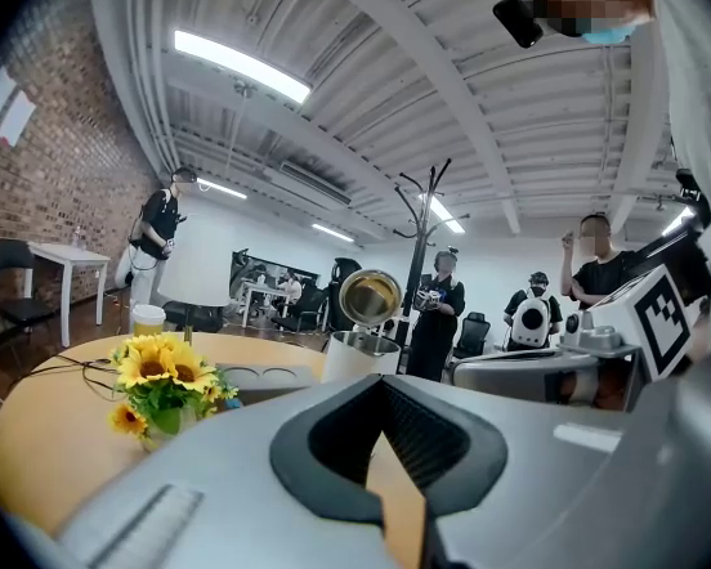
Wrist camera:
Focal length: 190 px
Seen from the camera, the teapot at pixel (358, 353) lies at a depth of 0.291 meters.
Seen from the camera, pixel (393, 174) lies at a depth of 2.751 meters.
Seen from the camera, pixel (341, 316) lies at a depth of 1.354 meters.
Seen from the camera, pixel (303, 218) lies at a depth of 4.870 meters.
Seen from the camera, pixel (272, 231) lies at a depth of 4.533 meters.
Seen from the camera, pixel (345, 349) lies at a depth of 0.305 meters.
